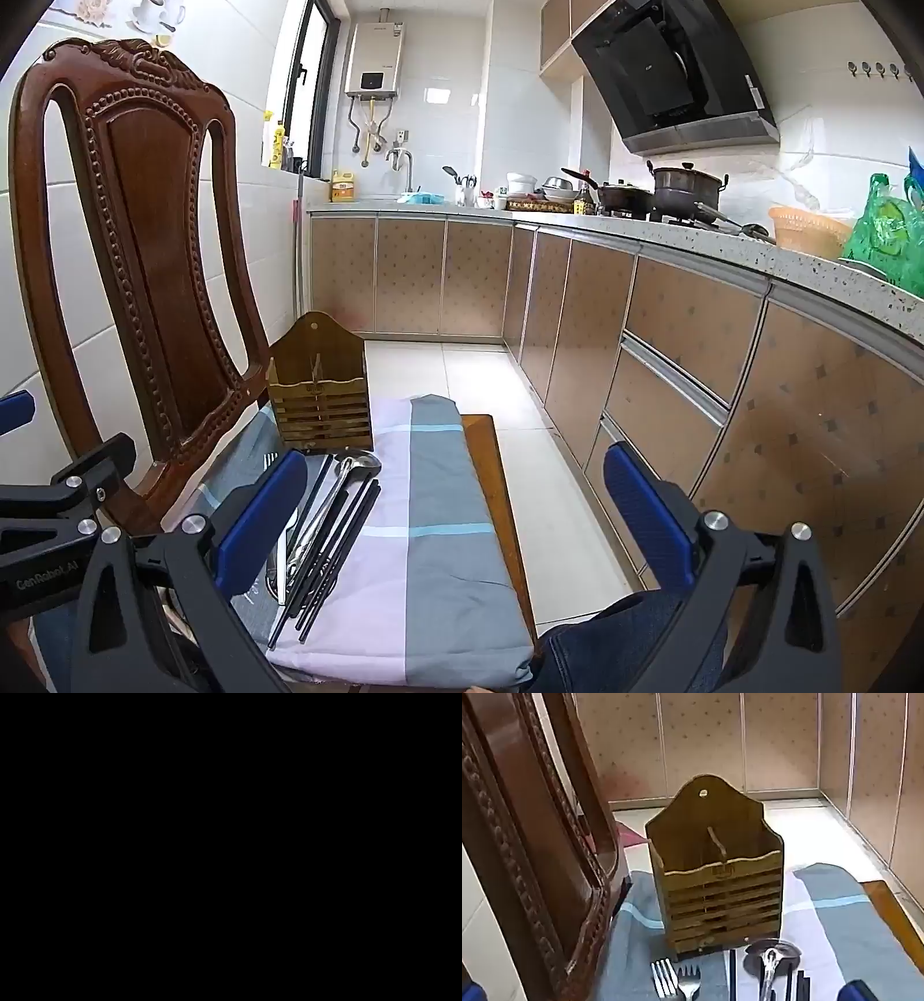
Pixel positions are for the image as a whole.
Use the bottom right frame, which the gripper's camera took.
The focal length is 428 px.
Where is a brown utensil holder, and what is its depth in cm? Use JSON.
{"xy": [716, 879], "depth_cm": 47.2}
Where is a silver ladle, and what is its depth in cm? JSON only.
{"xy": [768, 970], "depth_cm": 46.3}
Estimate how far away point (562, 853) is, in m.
0.423
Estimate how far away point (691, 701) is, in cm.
190.7
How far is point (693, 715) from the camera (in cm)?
193.6
